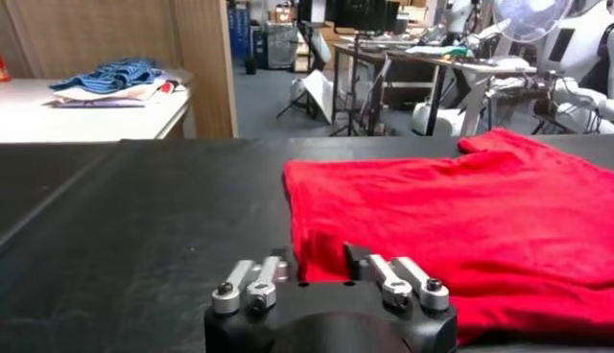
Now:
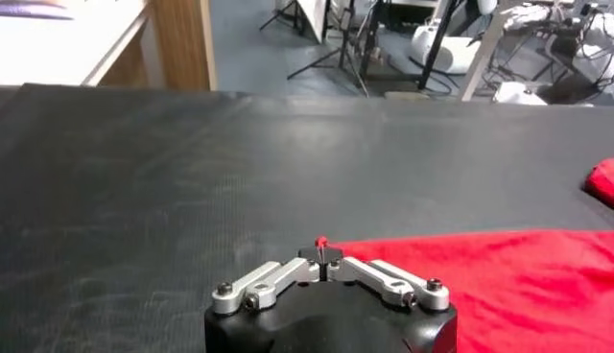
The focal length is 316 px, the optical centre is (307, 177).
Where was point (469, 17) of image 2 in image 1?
[460, 92]
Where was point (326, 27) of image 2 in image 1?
[335, 110]
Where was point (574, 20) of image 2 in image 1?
[539, 85]
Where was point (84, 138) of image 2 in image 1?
[159, 164]
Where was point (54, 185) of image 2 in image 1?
[144, 184]
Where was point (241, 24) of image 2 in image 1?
[261, 114]
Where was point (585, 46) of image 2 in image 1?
[560, 105]
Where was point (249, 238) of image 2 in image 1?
[259, 204]
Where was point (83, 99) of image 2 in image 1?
[156, 146]
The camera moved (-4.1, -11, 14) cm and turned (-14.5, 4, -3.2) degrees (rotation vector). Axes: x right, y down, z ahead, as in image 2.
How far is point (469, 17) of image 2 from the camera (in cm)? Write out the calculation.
Match in image 1: (460, 92)
Lens distortion: small
Without the rotation = (460, 92) rotated by (14.5, -4, 3.2) degrees = (455, 12)
Disparity in x = 455 - 469 = -14 px
Pixels from centre = 455 - 307 = 148 px
Depth = (focal length × move right - pixels from centre × move ahead) / disparity = (316 × (-4.1) - 148 × 14) / (-14) = (-1295.6 - 2072) / (-14) = -3367.6 / (-14) = 240.5 cm
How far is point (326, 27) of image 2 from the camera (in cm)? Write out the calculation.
Match in image 1: (335, 110)
Lens distortion: small
Without the rotation = (335, 110) rotated by (14.5, -4, 3.2) degrees = (321, 21)
Disparity in y = 21 - 27 = -6 px, too small to triangulate
Depth ≈ 290.4 cm
